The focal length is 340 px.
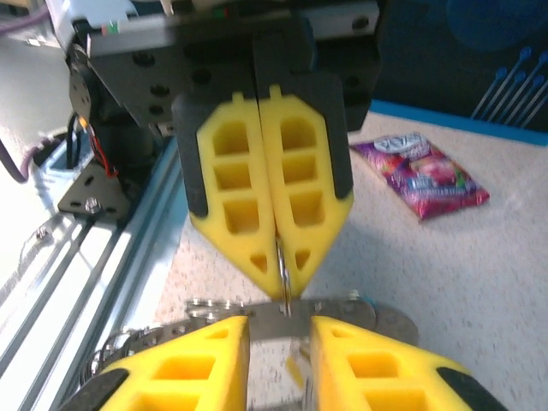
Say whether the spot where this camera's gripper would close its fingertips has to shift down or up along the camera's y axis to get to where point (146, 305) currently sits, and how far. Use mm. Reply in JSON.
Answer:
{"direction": "down", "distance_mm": 48}

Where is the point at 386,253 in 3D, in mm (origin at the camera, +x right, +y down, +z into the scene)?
(124, 49, 373)

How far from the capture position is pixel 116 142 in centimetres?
34.4

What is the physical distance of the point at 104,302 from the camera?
282 mm

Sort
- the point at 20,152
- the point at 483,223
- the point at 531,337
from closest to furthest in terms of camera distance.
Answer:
the point at 531,337, the point at 20,152, the point at 483,223

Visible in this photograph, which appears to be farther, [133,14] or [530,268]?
[530,268]

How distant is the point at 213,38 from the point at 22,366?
0.881 ft

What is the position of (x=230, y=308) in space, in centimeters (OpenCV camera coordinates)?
(-1.4, 3.2, 10.7)

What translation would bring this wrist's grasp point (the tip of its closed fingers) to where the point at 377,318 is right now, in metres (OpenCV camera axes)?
(0.030, -0.001, 0.011)

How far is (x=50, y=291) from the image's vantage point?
0.28 metres

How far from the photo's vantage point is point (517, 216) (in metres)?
0.46

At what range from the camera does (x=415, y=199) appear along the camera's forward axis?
1.373ft

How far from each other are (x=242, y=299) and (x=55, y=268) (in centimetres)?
16.7

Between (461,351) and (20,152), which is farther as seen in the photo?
(20,152)

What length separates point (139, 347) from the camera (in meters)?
0.10

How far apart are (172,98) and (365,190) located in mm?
357

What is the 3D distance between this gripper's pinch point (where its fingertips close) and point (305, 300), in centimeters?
1.5

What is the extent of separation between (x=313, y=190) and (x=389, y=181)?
378mm

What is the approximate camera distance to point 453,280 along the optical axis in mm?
362

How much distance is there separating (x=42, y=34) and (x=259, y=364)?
0.67 m

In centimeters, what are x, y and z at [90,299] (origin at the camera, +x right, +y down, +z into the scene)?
(-15.6, 7.6, 28.0)

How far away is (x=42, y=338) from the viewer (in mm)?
252

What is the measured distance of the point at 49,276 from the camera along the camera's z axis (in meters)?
0.28

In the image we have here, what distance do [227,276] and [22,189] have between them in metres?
0.23

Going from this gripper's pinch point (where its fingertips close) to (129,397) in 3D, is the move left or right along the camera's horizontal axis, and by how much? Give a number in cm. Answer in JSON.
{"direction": "left", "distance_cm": 2.6}

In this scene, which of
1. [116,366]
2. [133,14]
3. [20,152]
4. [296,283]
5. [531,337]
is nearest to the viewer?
[116,366]
